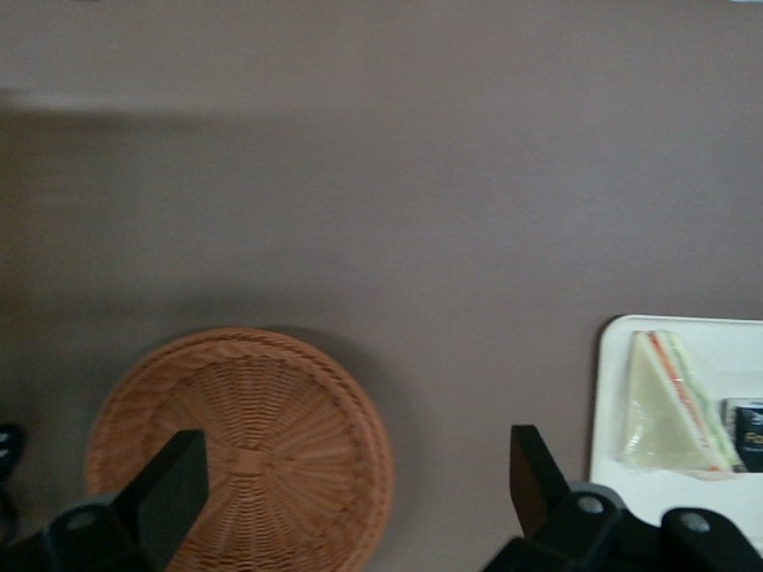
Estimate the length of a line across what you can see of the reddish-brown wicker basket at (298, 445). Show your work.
Real size ≈ 28.5 cm
Opposite edges: (89, 450), (389, 450)
Size in pixels = 389 − 89 = 300 px
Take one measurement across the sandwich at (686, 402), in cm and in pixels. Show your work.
Real size ≈ 12.3 cm
Opposite edges: (682, 470), (690, 357)
Size in pixels = √((690 − 682)² + (470 − 357)²) = 113 px
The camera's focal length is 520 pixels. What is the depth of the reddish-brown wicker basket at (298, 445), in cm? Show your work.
Depth = focal length × real size ÷ size in pixels = 520 × 28.5 ÷ 300 = 49.4 cm
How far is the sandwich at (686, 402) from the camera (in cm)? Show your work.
Depth = focal length × real size ÷ size in pixels = 520 × 12.3 ÷ 113 = 56.6 cm
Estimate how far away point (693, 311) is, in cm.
56.9
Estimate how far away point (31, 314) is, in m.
0.54
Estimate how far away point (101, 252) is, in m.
0.54
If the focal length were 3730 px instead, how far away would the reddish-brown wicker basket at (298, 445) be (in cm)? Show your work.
Depth = focal length × real size ÷ size in pixels = 3730 × 28.5 ÷ 300 = 354.4 cm
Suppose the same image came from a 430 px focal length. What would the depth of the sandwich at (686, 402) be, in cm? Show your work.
Depth = focal length × real size ÷ size in pixels = 430 × 12.3 ÷ 113 = 46.8 cm
